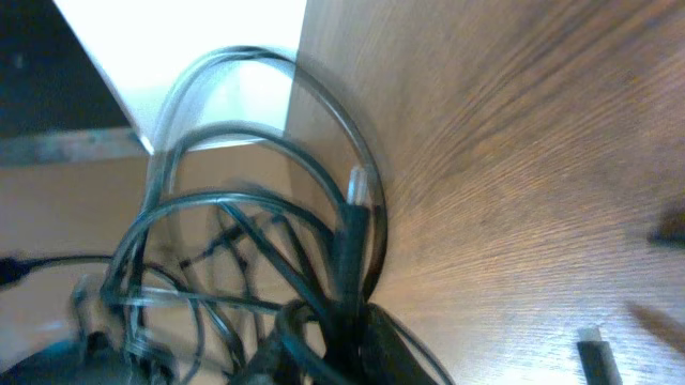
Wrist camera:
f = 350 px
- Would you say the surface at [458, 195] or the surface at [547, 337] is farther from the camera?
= surface at [458, 195]
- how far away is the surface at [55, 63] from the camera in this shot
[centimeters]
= 75.7
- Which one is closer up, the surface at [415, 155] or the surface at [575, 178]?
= surface at [575, 178]
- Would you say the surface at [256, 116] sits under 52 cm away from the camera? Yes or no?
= No
